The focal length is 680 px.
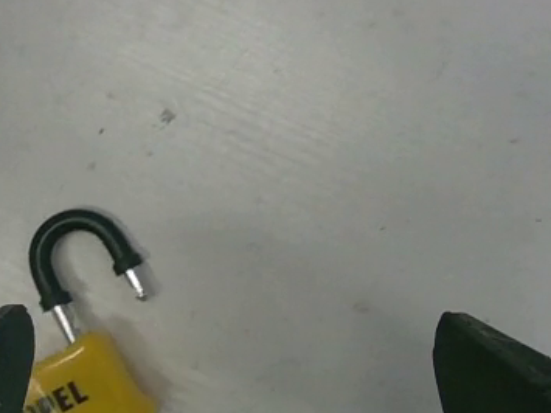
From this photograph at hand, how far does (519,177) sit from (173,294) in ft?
0.417

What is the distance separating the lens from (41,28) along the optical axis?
230mm

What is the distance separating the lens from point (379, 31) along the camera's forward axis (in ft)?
0.774

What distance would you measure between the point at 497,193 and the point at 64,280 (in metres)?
0.154

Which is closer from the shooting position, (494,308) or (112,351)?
(112,351)

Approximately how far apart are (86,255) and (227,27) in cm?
9.2

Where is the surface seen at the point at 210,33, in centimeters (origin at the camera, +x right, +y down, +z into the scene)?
(-2.3, -5.9, 23.3)

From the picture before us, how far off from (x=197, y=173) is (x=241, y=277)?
3.9 centimetres

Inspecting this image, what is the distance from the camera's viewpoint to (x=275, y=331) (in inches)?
9.26

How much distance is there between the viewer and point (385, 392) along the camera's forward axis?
0.779ft

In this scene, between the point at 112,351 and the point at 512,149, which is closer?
the point at 112,351

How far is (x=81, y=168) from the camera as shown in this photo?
0.759ft

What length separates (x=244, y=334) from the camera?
234 millimetres

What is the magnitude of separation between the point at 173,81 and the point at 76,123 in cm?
3.6

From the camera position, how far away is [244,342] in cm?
23.5

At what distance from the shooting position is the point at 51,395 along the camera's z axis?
206 millimetres

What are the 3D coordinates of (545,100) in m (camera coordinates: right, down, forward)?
(0.093, -0.037, 0.239)

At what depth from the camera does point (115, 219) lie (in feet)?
0.761

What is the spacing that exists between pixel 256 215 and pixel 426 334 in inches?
2.87

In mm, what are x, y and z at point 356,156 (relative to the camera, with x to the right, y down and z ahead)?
(28, -17, 236)
